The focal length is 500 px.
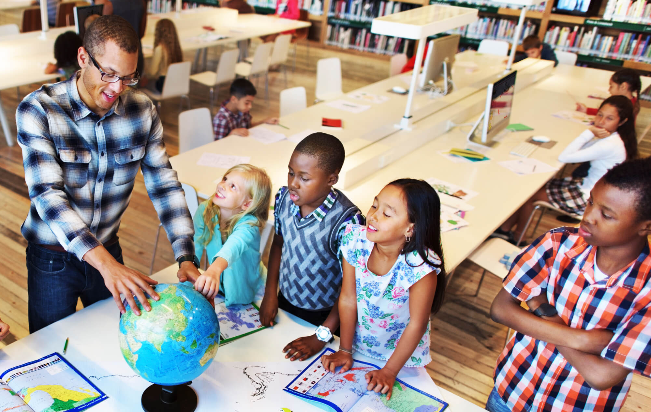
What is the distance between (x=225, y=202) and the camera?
209cm

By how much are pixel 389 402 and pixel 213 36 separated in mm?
5783

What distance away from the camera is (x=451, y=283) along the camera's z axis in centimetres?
342

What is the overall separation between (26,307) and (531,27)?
290 inches

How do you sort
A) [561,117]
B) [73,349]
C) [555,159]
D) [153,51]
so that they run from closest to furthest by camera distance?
[73,349], [555,159], [561,117], [153,51]

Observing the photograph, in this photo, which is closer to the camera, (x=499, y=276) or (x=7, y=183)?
(x=499, y=276)

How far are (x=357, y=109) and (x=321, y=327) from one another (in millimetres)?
2787

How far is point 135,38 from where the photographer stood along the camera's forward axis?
4.88 feet

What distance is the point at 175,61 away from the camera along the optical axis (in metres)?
5.44

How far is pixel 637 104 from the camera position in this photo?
4601mm

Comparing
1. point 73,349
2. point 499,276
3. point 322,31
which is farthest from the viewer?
point 322,31

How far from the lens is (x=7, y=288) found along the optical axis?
9.61ft

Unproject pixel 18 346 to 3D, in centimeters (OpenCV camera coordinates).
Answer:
(-97, 45, 159)

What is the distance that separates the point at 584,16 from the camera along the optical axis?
6999 mm

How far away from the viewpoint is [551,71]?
19.4ft

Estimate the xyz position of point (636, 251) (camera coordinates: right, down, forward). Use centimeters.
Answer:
(83, 12, 133)

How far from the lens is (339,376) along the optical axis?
163cm

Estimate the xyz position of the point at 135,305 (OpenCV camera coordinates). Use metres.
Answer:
(-0.48, 0.25, 1.26)

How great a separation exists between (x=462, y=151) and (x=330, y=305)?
2.00m

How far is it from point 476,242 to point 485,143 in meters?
1.36

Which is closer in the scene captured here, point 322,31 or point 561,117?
point 561,117

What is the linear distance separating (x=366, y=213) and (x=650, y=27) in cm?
618

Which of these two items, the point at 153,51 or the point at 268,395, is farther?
the point at 153,51
